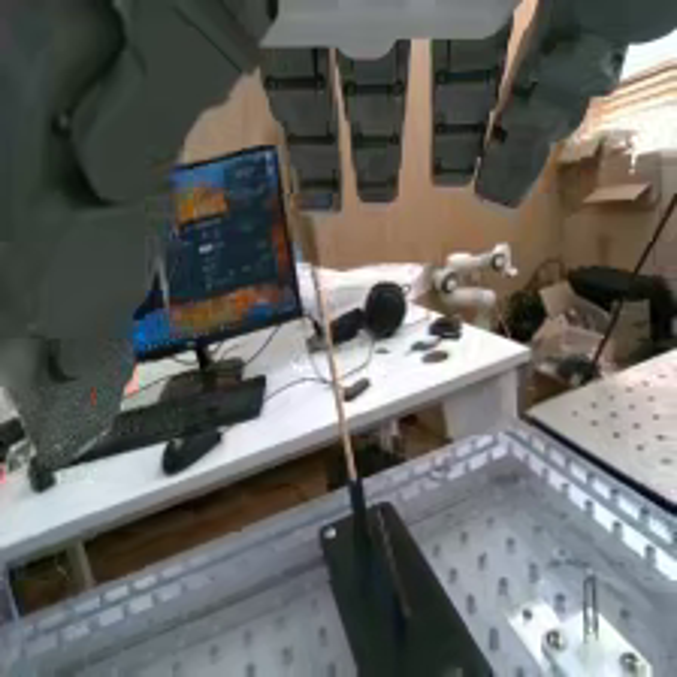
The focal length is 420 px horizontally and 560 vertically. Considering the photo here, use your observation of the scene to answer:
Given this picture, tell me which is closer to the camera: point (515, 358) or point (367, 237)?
point (515, 358)

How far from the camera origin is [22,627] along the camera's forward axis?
0.348m

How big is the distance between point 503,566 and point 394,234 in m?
2.419

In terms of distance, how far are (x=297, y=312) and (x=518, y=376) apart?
0.501 m

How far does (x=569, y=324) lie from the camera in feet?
7.735

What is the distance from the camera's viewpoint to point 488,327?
2626 mm

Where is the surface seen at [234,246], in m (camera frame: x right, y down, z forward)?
(-0.256, -0.161, 0.977)

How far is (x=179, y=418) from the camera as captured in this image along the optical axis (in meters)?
0.818

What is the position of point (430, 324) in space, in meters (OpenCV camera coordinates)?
(0.212, -0.022, 1.003)

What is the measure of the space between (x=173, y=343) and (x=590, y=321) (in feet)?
7.286

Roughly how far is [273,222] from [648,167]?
2.586 m

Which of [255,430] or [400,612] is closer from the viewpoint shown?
[400,612]

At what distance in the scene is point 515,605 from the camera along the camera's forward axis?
0.875 ft

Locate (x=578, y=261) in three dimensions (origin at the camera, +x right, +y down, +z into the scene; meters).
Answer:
(1.718, -0.415, 2.998)

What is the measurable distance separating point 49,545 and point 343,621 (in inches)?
21.65

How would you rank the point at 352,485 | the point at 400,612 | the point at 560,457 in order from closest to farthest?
the point at 400,612 → the point at 352,485 → the point at 560,457

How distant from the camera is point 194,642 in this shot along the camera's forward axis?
297 mm

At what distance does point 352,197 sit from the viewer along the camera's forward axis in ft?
8.232

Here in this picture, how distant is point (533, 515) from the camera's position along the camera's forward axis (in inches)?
13.05

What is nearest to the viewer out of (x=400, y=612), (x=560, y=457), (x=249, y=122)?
(x=400, y=612)

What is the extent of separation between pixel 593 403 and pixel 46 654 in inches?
21.17

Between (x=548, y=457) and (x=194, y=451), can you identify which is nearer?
(x=548, y=457)

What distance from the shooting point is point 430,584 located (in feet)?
0.931
